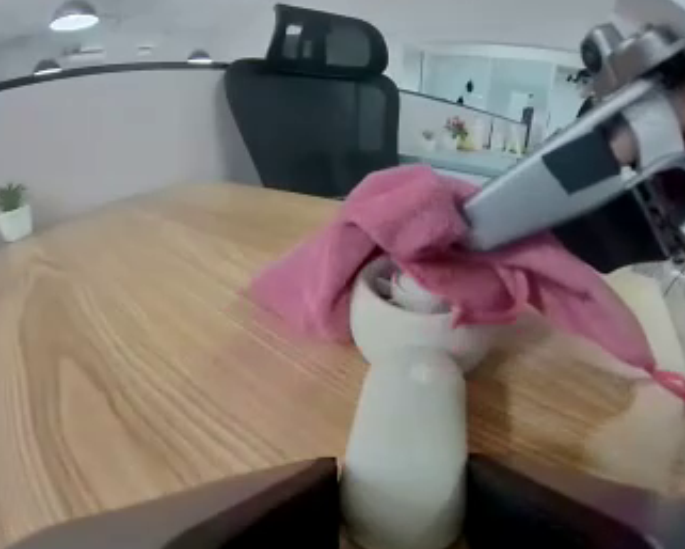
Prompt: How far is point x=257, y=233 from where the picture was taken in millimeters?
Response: 360 mm

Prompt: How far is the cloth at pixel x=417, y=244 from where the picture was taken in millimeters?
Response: 134 mm

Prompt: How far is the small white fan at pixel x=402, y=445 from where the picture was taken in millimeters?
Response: 89 mm

